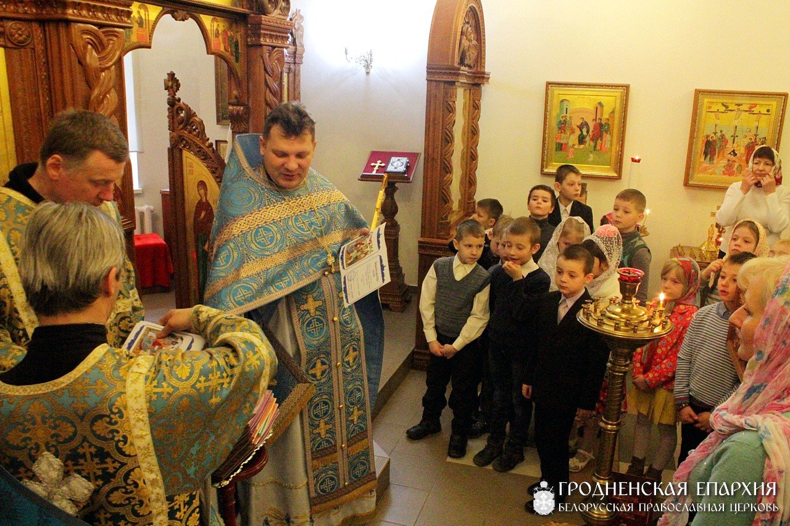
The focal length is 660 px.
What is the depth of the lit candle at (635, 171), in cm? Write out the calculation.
Opposite edges: (636, 155), (632, 188)
Real span ≈ 34.1 cm
Span in pixels = sqrt((636 - 632)^2 + (188 - 155)^2) = 33 px
Depth = focal length * real span / span in pixels = 660 * 34.1 / 33 = 682.0 cm
